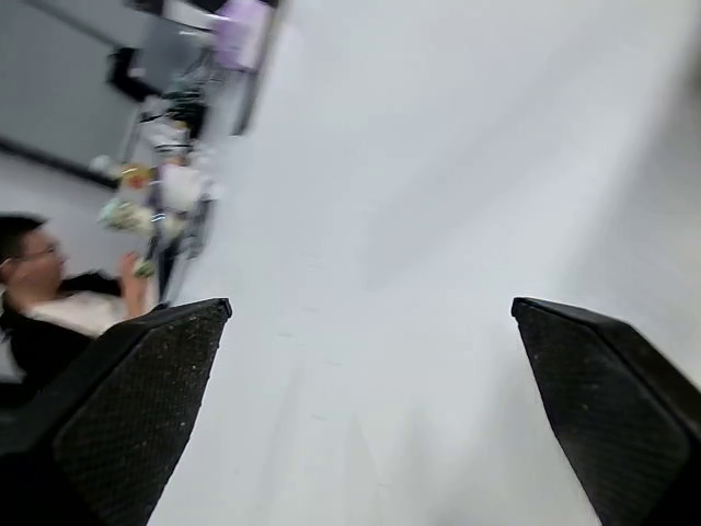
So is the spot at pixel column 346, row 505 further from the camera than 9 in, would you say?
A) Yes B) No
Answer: B
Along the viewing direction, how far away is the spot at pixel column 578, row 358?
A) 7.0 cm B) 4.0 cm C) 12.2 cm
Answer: A
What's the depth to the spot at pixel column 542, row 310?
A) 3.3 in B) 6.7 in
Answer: A
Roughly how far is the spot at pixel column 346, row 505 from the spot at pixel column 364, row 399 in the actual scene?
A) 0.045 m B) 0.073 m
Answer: A
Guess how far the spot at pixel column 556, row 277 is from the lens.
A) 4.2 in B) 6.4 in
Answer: A
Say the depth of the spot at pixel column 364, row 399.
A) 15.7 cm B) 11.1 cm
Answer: A
